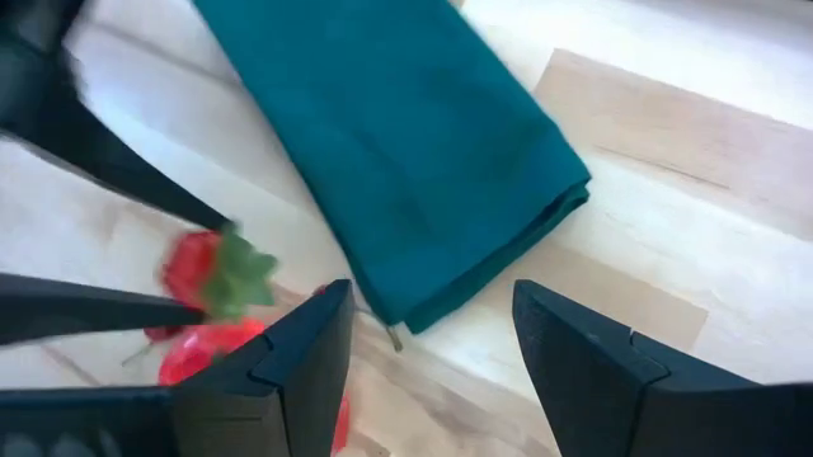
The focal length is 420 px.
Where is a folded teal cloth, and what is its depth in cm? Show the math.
Location: (407, 151)
Edge pixels: (298, 171), (496, 56)
Span in the image = √((496 − 298)² + (171 − 56)²) = 229 px
Real span ≈ 11.7 cm
Distance = focal length × real span / span in the image = 420 × 11.7 / 229 = 21.5 cm
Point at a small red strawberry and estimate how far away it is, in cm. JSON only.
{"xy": [203, 274], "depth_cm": 14.7}
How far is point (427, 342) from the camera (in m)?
0.209
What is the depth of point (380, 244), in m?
0.206
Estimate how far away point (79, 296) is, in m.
0.127
